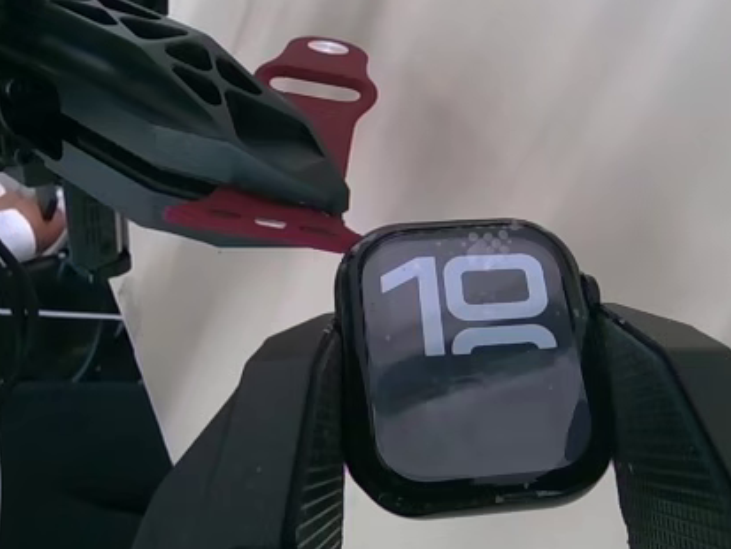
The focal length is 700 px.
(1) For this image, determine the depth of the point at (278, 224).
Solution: roughly 114 millimetres
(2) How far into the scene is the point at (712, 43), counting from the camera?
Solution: roughly 138 millimetres
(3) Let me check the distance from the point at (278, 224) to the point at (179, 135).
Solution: roughly 21 millimetres
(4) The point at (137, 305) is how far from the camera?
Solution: roughly 356 millimetres
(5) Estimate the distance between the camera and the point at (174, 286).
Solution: roughly 332 millimetres
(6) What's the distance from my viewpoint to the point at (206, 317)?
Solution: roughly 308 millimetres
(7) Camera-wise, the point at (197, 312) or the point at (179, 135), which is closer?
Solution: the point at (179, 135)
